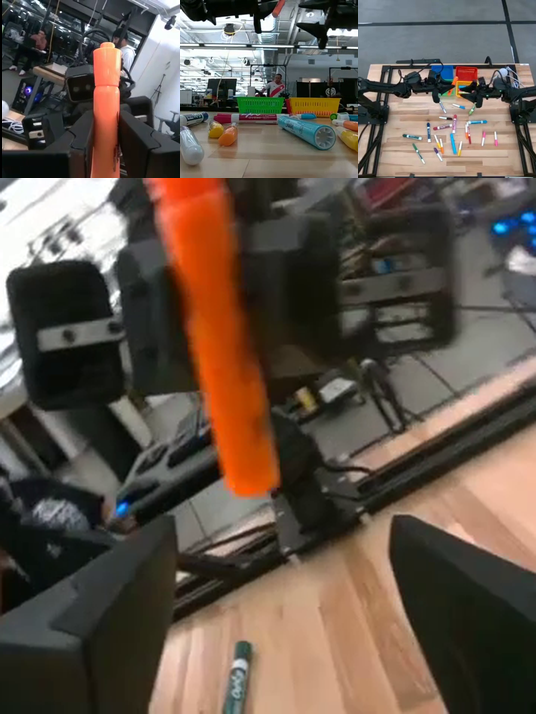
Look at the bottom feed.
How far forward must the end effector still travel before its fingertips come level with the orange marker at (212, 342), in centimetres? approx. 4.4 centimetres
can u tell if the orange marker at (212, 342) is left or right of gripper left
